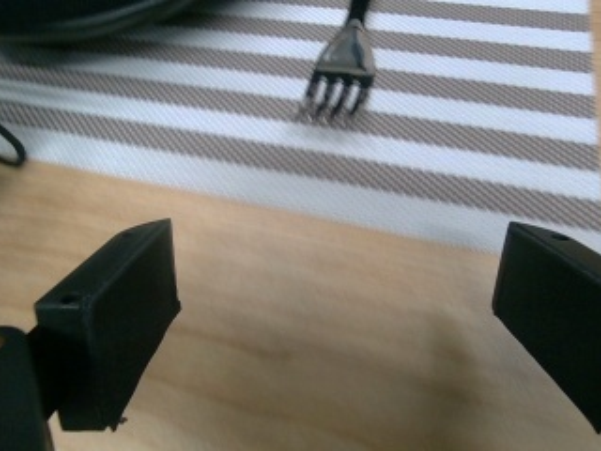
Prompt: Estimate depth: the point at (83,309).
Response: 6.1 cm

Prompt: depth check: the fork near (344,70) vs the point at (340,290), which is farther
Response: The fork near (344,70)

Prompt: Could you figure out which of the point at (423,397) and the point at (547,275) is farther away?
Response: The point at (423,397)

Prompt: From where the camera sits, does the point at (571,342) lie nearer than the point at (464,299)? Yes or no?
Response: Yes

